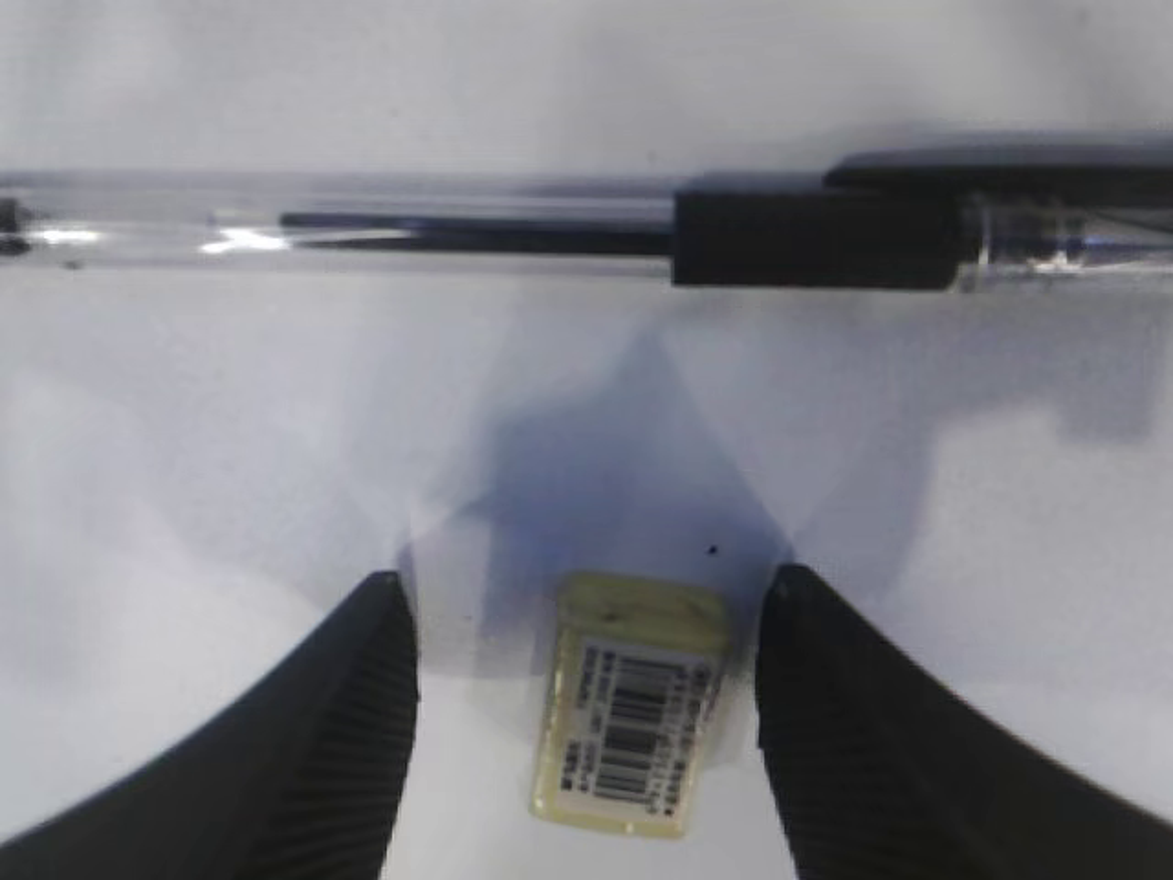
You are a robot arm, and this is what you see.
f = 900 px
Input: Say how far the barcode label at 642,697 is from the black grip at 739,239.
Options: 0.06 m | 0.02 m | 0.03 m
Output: 0.06 m
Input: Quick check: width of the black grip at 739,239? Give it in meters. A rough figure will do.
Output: 0.01 m
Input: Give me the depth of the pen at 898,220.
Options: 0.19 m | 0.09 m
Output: 0.09 m
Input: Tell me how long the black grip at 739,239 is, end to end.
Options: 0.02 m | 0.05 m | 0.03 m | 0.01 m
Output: 0.03 m
